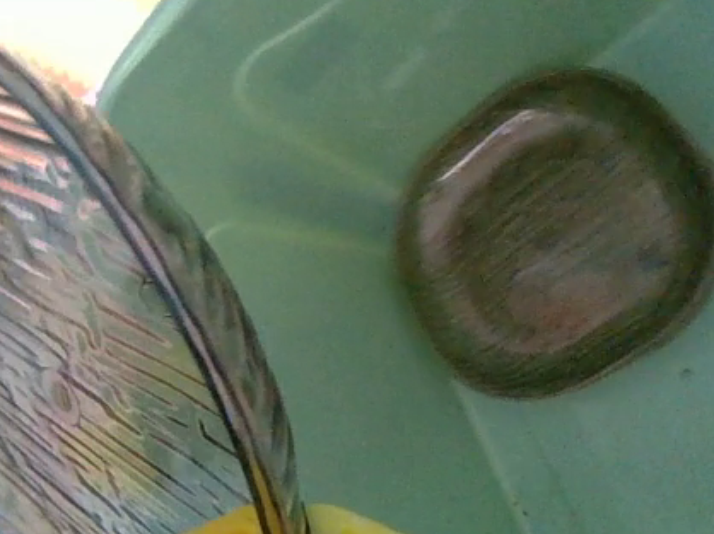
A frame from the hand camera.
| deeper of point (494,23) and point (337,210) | point (337,210) |
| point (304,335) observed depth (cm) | 29.6 |
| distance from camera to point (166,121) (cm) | 27.8 |
